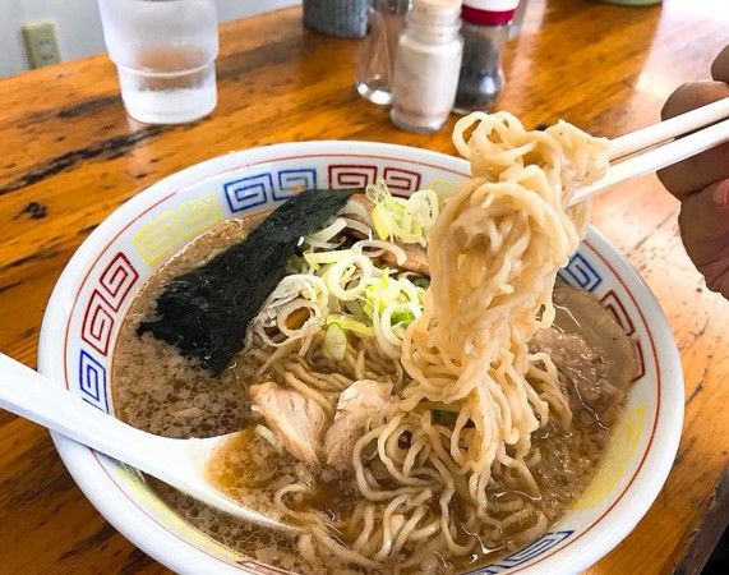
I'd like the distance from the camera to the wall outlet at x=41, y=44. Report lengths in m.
Maybe 2.775 m.
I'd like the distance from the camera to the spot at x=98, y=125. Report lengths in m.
Maybe 2.080 m.
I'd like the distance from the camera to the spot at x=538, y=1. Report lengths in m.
Maybe 3.036 m.
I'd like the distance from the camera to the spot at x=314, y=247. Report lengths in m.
Maybe 1.661 m.
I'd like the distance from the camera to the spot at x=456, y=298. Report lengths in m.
Maybe 1.344 m.
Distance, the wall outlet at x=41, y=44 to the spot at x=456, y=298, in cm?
It's about 185.7 cm.
